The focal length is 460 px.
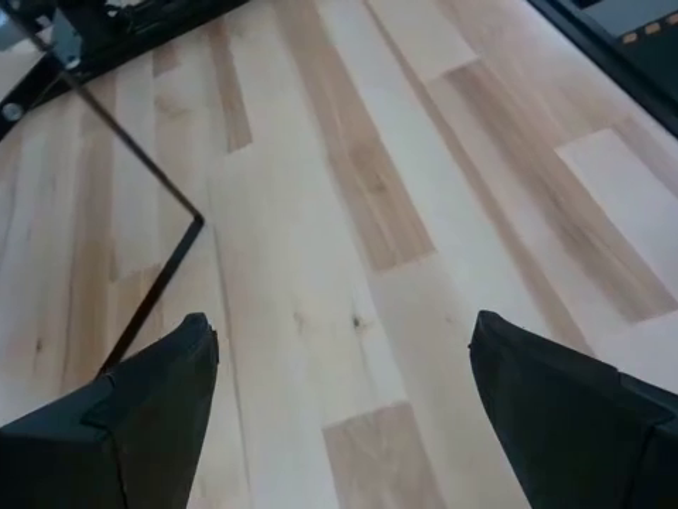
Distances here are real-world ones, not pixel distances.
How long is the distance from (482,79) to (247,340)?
23.6 centimetres

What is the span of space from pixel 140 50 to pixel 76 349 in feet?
1.130

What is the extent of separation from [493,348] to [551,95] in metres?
0.259

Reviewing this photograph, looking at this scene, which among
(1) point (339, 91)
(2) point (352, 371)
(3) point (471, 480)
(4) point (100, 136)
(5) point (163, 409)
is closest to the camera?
(5) point (163, 409)

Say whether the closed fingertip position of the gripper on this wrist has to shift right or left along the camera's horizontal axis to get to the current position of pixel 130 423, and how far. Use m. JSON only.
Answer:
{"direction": "left", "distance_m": 0.030}

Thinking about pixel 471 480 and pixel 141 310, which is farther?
pixel 141 310

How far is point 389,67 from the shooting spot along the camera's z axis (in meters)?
0.360

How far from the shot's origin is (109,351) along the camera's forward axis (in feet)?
0.946

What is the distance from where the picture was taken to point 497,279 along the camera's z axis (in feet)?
0.807

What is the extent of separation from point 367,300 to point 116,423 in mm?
207

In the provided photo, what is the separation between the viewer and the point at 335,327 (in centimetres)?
25.5

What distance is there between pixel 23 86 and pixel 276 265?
6.42 inches

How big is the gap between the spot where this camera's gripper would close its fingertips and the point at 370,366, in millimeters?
135

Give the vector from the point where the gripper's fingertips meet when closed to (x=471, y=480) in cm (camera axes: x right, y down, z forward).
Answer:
(5.6, 7.7, 9.1)

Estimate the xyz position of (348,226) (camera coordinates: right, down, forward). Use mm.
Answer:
(5, -17, 290)

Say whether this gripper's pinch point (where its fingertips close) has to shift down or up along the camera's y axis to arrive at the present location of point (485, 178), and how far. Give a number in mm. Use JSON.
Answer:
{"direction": "up", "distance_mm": 65}

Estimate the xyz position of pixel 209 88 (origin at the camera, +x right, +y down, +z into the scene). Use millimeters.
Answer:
(-120, -153, 414)

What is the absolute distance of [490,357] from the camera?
0.320ft

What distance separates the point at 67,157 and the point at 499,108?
38.7 cm

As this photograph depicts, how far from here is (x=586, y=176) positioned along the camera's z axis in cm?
26.4

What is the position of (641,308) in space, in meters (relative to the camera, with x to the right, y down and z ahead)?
(0.139, 0.025, 0.220)

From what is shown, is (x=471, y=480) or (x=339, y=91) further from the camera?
(x=339, y=91)

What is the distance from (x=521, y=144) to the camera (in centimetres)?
28.7

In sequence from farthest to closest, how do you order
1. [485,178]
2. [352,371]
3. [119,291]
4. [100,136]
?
[100,136]
[119,291]
[485,178]
[352,371]

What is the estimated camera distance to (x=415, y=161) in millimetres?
303

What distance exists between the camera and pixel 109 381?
2.71 inches

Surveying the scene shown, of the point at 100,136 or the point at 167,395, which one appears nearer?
the point at 167,395
